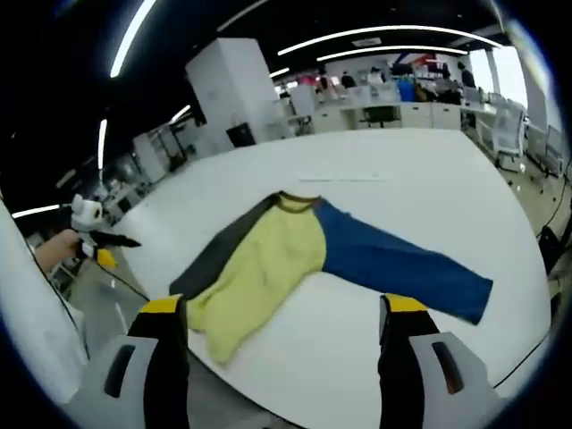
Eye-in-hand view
the point at (x=231, y=73) camera range - 8 feet
viewer distance to the point at (x=142, y=180) - 16 feet
depth to the point at (x=276, y=98) - 10 feet
the point at (x=344, y=122)/the point at (x=363, y=80) farther from lens - the point at (x=363, y=80)
the point at (x=231, y=73) → the point at (x=276, y=98) length - 3 feet
the point at (x=433, y=154) or the point at (x=404, y=208) nearer camera - the point at (x=404, y=208)
